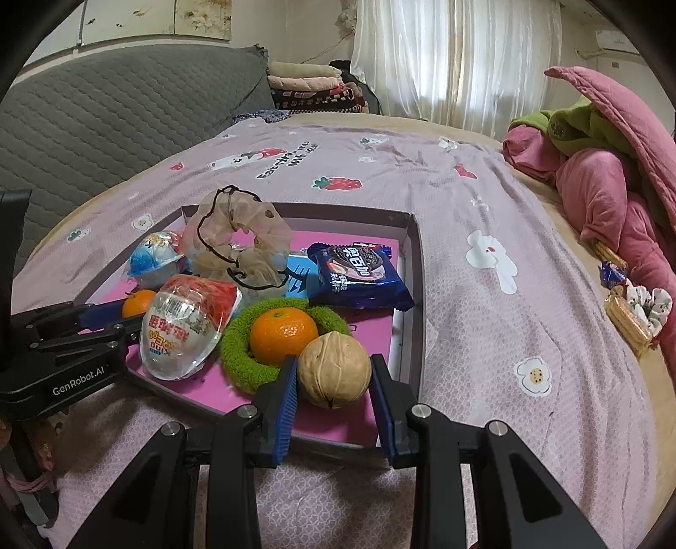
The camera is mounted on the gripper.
Taking depth into account, what's the distance between pixel <451, 149> and pixel <238, 398> in metres? Tell me briefly. -> 0.749 m or so.
So which is further, pixel <247, 270> or pixel <271, 354>? Answer in a sentence. -> Pixel <247, 270> is farther.
depth of pixel <540, 252>
Measure in metres. Tell me briefly. -> 0.252 m or so.
Quick one: depth of pixel <339, 364> in metres? Tell me briefly. -> Around 0.100 m.
From this vantage point, how far off is pixel <238, 398> in metres? Answer in a sentence. -> The camera is 0.133 m from pixel <238, 398>.
